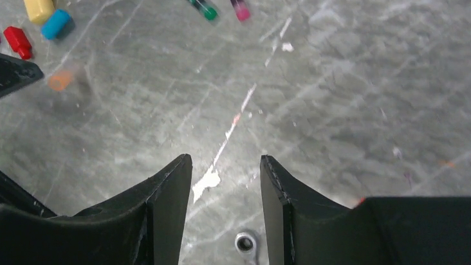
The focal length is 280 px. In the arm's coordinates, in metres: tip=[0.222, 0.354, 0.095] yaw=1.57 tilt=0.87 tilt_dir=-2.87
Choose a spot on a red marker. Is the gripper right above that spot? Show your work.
Red marker: pixel (20, 46)
Where the gripper would land: (261, 144)
Gap right in the picture ~ -0.242 m
Gap up in the picture ~ 0.093 m
Picture right, in the arm's axes = (cos(yaw), sin(yaw)) = (cos(1.57), sin(1.57)) = (0.001, 1.000)
Picture up, in the arm's axes = (-sin(yaw), cos(yaw)) = (-1.000, 0.001)
Move = gap right * picture right + gap up * picture up = -0.242 * (0.001, 1.000) + 0.093 * (-1.000, 0.001) = (-0.093, -0.242) m
Target = tip + move = (0.222, 0.354) + (-0.093, -0.242) = (0.129, 0.112) m
Length of the move = sqrt((-0.093)**2 + (-0.242)**2) = 0.259 m
Lined up (within 0.02 m)? 0.259 >= 0.02, so no
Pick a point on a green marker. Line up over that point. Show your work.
Green marker: pixel (199, 3)
Where the gripper would land: (261, 144)
Gap right in the picture ~ -0.049 m
Gap up in the picture ~ 0.114 m
Picture right, in the arm's axes = (cos(yaw), sin(yaw)) = (cos(1.57), sin(1.57)) = (0.001, 1.000)
Picture up, in the arm's axes = (-sin(yaw), cos(yaw)) = (-1.000, 0.001)
Move = gap right * picture right + gap up * picture up = -0.049 * (0.001, 1.000) + 0.114 * (-1.000, 0.001) = (-0.114, -0.049) m
Target = tip + move = (0.222, 0.354) + (-0.114, -0.049) = (0.108, 0.305) m
Length of the move = sqrt((-0.114)**2 + (-0.049)**2) = 0.124 m
Already lined up (within 0.02 m)? 0.124 >= 0.02, so no
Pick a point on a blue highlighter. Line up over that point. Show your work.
Blue highlighter: pixel (60, 17)
Where the gripper would land: (261, 144)
Gap right in the picture ~ -0.189 m
Gap up in the picture ~ 0.116 m
Picture right, in the arm's axes = (cos(yaw), sin(yaw)) = (cos(1.57), sin(1.57)) = (0.001, 1.000)
Picture up, in the arm's axes = (-sin(yaw), cos(yaw)) = (-1.000, 0.001)
Move = gap right * picture right + gap up * picture up = -0.189 * (0.001, 1.000) + 0.116 * (-1.000, 0.001) = (-0.116, -0.189) m
Target = tip + move = (0.222, 0.354) + (-0.116, -0.189) = (0.106, 0.165) m
Length of the move = sqrt((-0.116)**2 + (-0.189)**2) = 0.222 m
Already lined up (within 0.02 m)? 0.222 >= 0.02, so no
